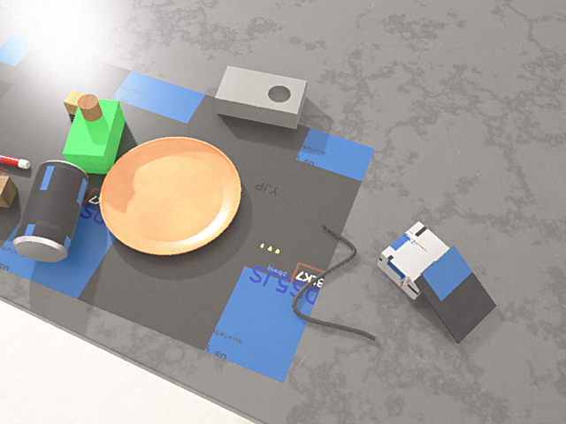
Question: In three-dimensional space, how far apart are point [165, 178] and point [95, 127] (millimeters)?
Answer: 121

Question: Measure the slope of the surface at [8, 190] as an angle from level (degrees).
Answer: 89

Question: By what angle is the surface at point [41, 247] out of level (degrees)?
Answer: 90

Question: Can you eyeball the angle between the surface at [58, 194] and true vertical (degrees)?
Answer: 62

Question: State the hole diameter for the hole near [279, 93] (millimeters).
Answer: 35

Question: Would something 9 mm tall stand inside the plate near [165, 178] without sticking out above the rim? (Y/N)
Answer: Y

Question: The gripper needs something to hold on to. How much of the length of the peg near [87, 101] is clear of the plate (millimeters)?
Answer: 27

